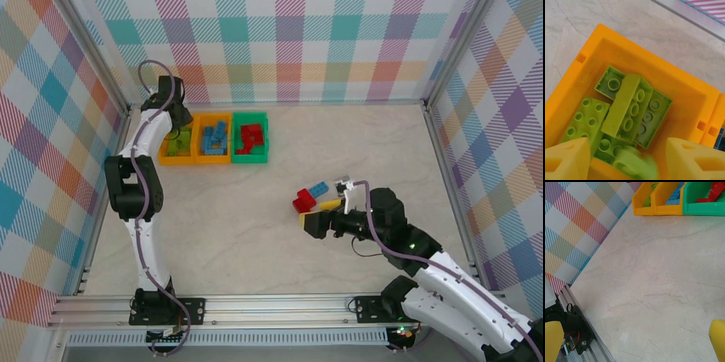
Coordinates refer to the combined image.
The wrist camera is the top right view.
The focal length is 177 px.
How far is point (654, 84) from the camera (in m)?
0.189
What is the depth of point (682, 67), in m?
0.233
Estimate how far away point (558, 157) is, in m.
0.069
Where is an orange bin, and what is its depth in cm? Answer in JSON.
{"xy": [566, 102], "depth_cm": 14.7}
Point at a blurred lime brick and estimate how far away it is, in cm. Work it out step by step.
Pixel: (636, 166)
Endpoints: (631, 178), (642, 156)
Apparent size = sqrt((642 - 631)^2 + (178 - 156)^2) = 25 px
True size ≈ 2.5 cm
Distance = focal length * true size / apparent size = 177 * 2.5 / 25 = 17.7 cm
